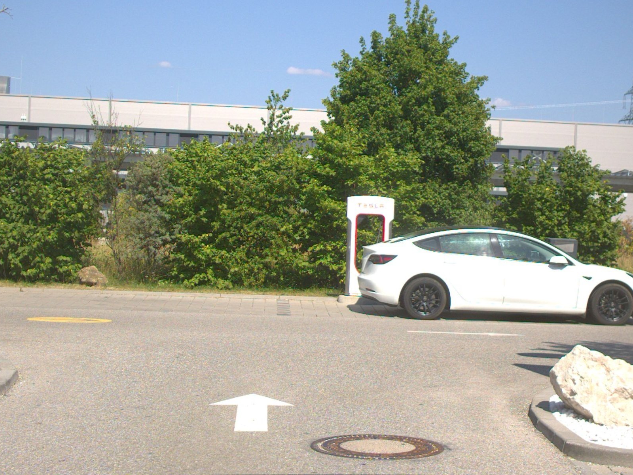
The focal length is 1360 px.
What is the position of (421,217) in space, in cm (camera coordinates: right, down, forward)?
(196, -37, 2529)

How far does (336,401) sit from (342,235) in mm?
15747

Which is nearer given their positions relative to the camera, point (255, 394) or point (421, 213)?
point (255, 394)

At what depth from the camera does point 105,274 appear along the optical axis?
24060mm

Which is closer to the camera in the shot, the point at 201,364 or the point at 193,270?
the point at 201,364

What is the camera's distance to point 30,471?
7.34 meters

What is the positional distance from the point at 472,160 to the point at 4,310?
12158 mm

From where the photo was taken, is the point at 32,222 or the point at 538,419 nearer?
the point at 538,419

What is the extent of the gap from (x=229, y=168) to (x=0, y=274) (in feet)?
16.4

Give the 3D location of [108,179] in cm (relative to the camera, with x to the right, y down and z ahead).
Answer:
(-408, -114, 2657)

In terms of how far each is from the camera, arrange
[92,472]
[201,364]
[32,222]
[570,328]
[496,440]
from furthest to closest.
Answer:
[32,222] → [570,328] → [201,364] → [496,440] → [92,472]

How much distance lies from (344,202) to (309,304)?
328cm

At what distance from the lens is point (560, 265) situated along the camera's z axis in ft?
67.8

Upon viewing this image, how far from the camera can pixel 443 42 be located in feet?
93.0

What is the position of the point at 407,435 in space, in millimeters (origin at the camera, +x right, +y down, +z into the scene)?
(575, 1243, 8581)

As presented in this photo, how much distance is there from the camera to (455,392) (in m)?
10.4

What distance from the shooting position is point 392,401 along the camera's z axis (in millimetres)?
9902

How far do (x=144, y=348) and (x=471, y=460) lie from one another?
566cm

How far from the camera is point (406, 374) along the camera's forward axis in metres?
11.6

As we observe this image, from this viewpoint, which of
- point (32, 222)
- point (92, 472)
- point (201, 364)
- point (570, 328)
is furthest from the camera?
point (32, 222)

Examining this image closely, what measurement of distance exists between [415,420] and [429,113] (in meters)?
18.9

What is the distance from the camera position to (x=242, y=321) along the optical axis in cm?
1793

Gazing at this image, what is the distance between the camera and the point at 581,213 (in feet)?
83.2
